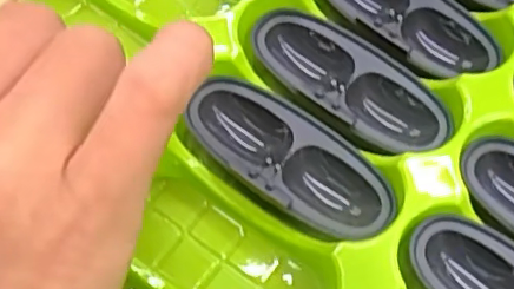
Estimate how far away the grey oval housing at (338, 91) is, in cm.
20.8
